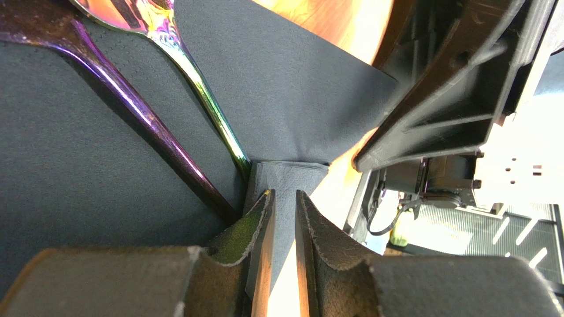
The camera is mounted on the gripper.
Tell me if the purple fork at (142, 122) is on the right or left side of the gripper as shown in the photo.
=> Left
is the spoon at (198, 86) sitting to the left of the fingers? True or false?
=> True
